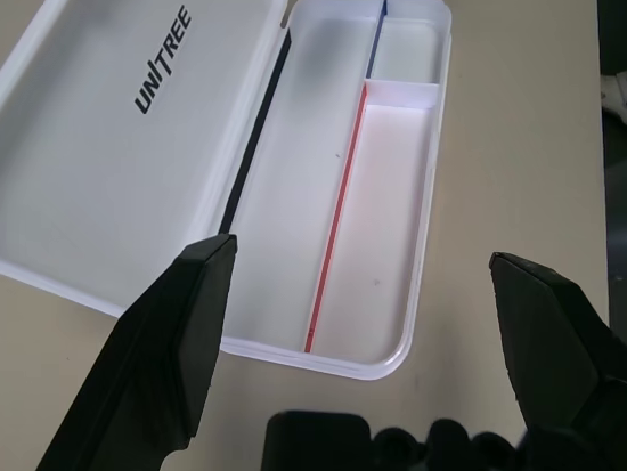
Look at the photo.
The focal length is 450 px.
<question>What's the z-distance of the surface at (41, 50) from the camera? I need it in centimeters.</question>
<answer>14.0</answer>
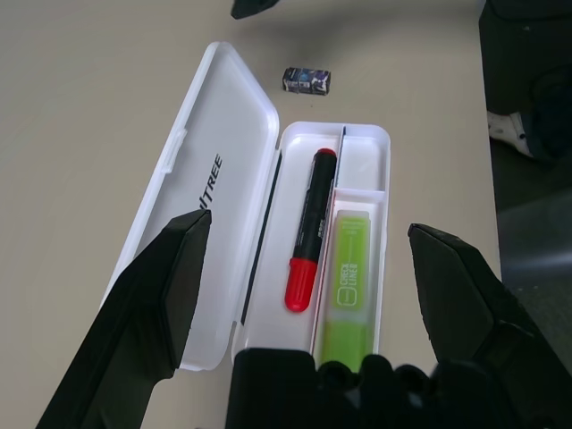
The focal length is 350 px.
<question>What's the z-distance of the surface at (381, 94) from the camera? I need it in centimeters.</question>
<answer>31.6</answer>
